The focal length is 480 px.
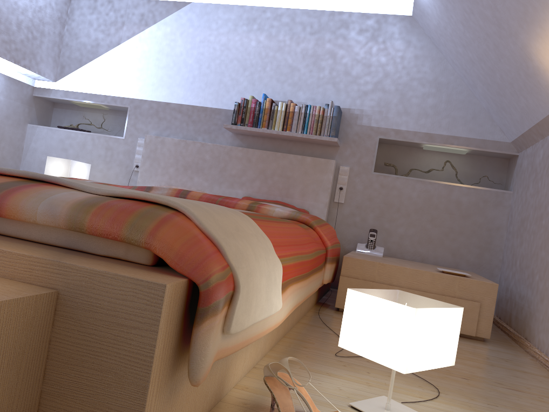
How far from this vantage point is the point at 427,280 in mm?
2715

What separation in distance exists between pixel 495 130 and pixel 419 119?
1.81ft

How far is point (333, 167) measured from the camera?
3.71 m

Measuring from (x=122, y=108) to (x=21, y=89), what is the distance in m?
0.90

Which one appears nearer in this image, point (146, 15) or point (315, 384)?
point (315, 384)

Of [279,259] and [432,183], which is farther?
[432,183]

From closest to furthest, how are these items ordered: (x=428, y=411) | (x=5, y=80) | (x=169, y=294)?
(x=169, y=294) < (x=428, y=411) < (x=5, y=80)

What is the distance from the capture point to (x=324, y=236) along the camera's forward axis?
8.86ft

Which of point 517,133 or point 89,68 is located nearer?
point 517,133

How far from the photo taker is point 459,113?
3.62 meters

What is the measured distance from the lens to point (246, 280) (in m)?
1.07

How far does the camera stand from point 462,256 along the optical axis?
11.7ft

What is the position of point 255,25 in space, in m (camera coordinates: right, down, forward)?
(-0.16, -1.52, 4.03)

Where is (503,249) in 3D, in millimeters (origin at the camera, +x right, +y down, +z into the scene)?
(1671, 319, 3497)

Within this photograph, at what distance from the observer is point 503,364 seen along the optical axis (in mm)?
2184

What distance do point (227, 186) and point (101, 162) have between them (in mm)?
1256

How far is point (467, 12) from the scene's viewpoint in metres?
2.82

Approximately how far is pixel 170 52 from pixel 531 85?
2877mm

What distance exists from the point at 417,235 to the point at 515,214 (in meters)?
0.68

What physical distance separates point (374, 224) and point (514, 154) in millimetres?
1131

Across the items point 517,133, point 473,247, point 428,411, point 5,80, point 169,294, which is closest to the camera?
point 169,294

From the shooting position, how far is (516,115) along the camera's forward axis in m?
3.11

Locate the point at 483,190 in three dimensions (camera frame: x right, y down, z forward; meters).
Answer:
(1.55, -0.12, 3.55)
